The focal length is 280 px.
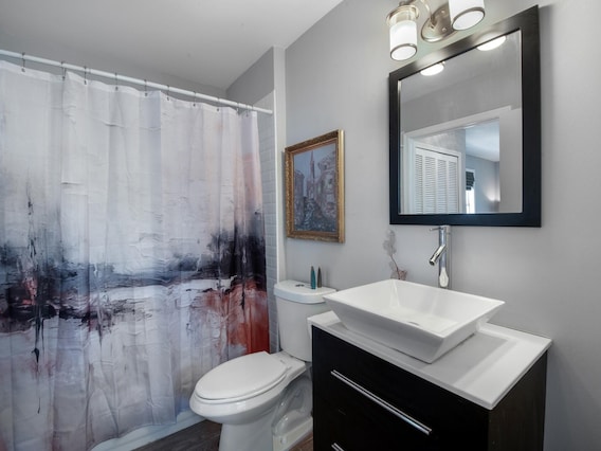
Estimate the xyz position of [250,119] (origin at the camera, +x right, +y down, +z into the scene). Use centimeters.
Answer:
(-33, -69, 184)

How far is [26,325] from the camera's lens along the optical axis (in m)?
1.28

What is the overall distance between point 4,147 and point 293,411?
1.93 m

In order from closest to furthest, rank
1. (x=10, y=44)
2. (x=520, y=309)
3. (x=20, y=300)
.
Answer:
(x=520, y=309)
(x=20, y=300)
(x=10, y=44)

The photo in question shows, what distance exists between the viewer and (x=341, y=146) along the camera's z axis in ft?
5.07

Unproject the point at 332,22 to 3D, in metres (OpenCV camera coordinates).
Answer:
(0.18, -1.15, 1.60)

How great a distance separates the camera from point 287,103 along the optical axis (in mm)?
1979

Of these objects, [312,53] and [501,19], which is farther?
[312,53]

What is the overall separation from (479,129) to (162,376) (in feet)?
6.37

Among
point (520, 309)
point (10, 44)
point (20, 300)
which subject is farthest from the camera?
point (10, 44)

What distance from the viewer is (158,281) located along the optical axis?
5.12ft

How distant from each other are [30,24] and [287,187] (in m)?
1.81

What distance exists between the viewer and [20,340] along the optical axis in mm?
1271

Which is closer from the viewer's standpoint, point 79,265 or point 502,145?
point 502,145

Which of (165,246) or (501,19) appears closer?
(501,19)

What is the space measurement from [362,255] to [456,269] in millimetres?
464

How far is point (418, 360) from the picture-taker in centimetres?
80

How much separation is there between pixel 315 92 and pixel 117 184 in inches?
48.7

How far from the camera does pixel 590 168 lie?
2.70 ft

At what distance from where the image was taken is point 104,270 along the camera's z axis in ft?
4.65

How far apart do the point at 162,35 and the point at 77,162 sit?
1.03 metres

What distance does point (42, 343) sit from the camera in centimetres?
131

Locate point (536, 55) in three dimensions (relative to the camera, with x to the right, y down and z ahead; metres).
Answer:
(0.74, -0.53, 0.90)
